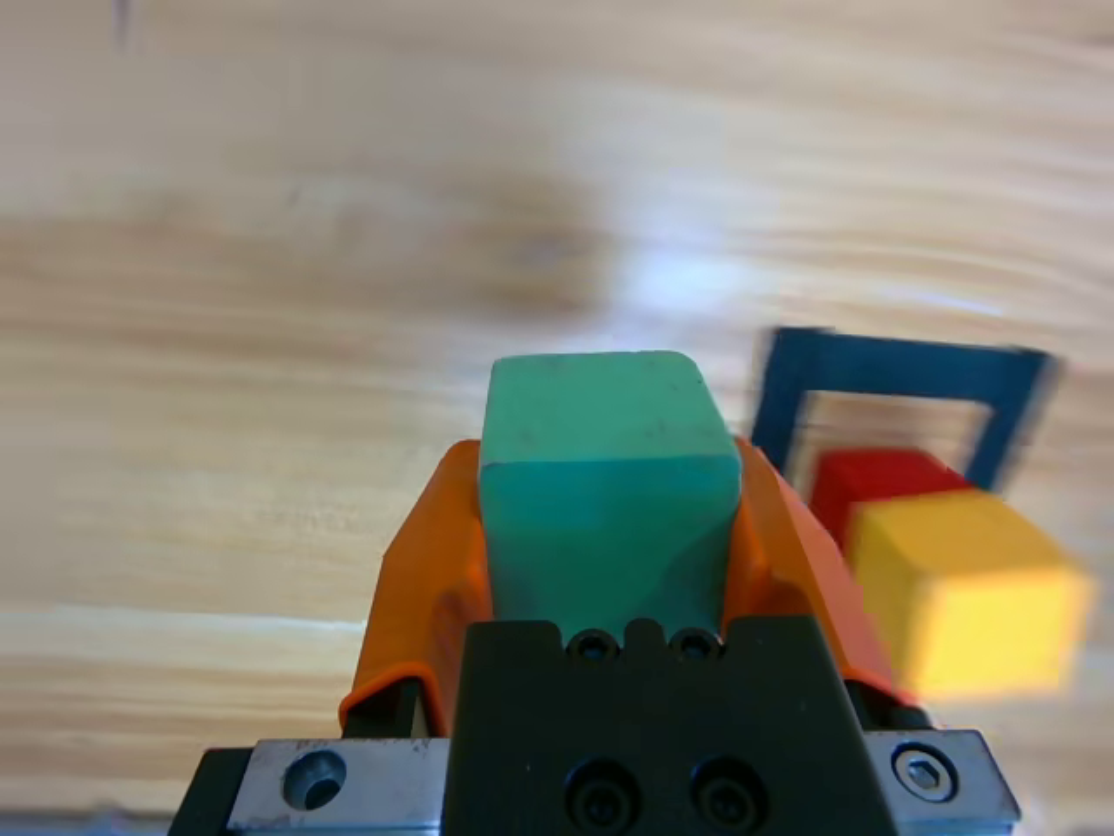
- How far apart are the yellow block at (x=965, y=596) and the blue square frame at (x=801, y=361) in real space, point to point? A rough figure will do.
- around 9cm
